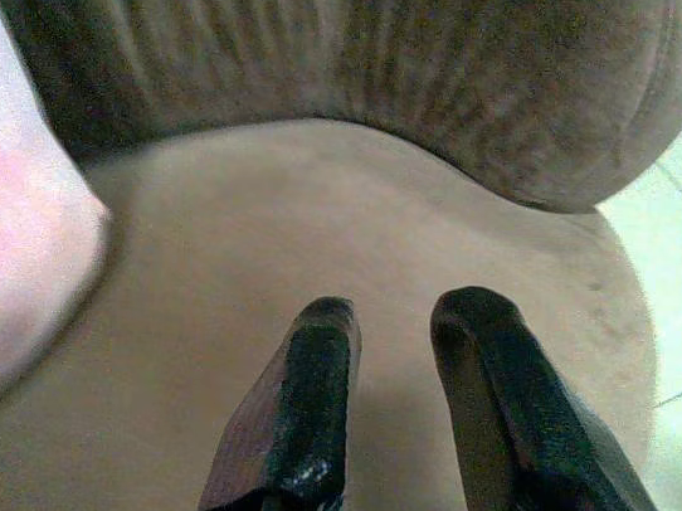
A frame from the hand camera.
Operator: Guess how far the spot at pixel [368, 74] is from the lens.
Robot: 51.0 centimetres
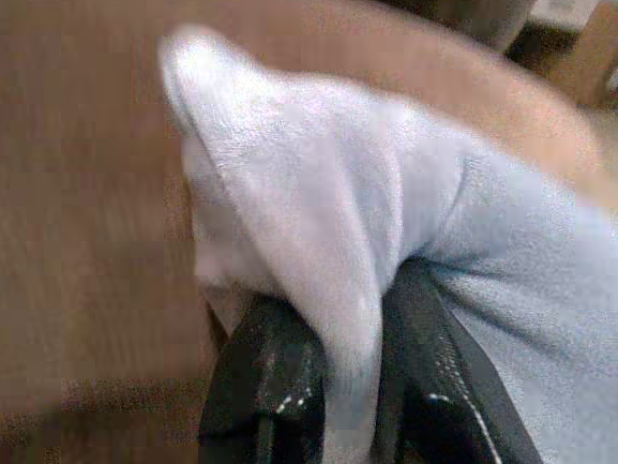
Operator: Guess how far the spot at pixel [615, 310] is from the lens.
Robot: 8.9 centimetres
